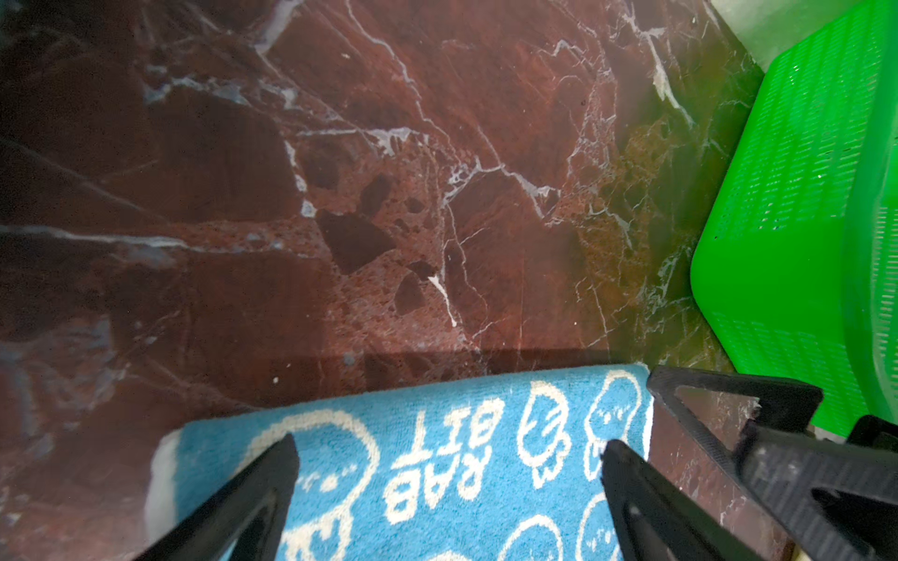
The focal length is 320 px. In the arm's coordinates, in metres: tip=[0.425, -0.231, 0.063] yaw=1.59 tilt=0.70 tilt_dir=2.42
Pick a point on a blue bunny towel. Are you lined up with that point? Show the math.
Blue bunny towel: pixel (453, 470)
Spot straight below the gripper: (400, 419)
Offset right in the picture ≈ 0.027 m
Offset up in the picture ≈ -0.030 m
Picture right, in the arm's axes = (cos(yaw), sin(yaw)) = (cos(1.59), sin(1.59)) = (-0.019, 1.000)
Picture up, in the arm's axes = (-sin(yaw), cos(yaw)) = (-1.000, -0.019)
Move = offset right × picture right + offset up × picture up = 0.027 × (-0.019, 1.000) + (-0.030) × (-1.000, -0.019) = (0.029, 0.028) m
Goal = tip + move = (0.425, -0.231) + (0.029, 0.028) = (0.454, -0.203) m
Length of the move = √(0.029² + 0.028²) = 0.040 m
Lined up (within 0.02 m)? 0.040 ≥ 0.02, so no
